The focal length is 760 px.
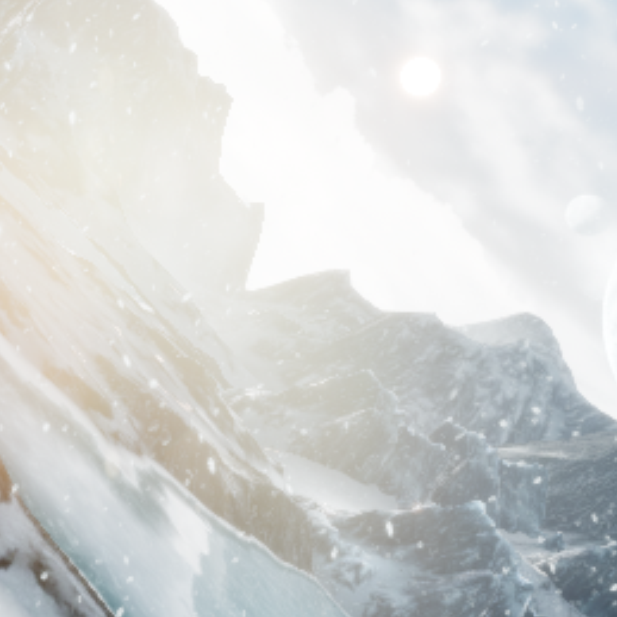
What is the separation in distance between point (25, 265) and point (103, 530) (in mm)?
11747

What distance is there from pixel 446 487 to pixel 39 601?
41405 mm

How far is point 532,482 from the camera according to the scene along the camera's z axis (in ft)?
170

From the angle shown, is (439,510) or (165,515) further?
(439,510)

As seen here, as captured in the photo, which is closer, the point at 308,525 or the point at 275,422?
the point at 308,525

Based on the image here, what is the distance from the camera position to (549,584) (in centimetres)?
3653

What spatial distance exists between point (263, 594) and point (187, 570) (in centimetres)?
515

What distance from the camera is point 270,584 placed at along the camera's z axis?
2239cm

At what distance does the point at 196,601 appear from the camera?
15452mm

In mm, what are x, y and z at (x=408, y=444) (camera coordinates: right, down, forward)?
(5315, 7228, 47373)

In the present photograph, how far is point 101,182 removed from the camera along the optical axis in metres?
70.0

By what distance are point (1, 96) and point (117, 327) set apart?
16907 millimetres

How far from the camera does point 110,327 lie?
28.5 m

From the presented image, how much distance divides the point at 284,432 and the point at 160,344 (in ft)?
39.2

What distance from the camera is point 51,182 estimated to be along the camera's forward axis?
61.9 m

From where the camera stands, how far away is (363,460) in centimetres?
4417

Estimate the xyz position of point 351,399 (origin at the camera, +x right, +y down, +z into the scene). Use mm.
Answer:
(2109, 4773, 46992)

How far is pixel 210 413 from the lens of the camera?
1256 inches

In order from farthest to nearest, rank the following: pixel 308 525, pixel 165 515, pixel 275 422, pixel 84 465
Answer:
1. pixel 275 422
2. pixel 308 525
3. pixel 165 515
4. pixel 84 465

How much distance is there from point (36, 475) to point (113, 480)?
10.4 feet

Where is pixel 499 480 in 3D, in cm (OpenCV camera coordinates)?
(1075, 943, 4980)

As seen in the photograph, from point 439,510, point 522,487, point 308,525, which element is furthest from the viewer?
point 522,487

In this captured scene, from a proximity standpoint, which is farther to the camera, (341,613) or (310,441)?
(310,441)
